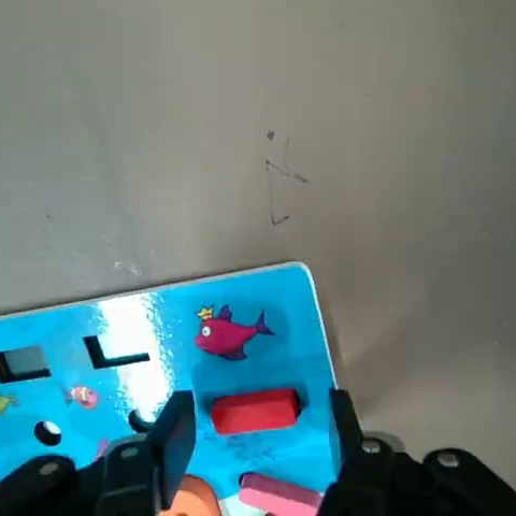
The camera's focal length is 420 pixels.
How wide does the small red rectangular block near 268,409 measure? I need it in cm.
I'd say 1.4 cm.
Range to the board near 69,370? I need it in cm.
Maybe 16.7 cm.
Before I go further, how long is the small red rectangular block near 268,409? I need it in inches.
About 1.3 in.
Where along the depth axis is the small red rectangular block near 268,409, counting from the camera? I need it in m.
Maybe 0.154 m.
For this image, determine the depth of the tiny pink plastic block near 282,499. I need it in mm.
About 162 mm.
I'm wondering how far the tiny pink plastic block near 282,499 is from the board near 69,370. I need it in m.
Estimated: 0.099 m.
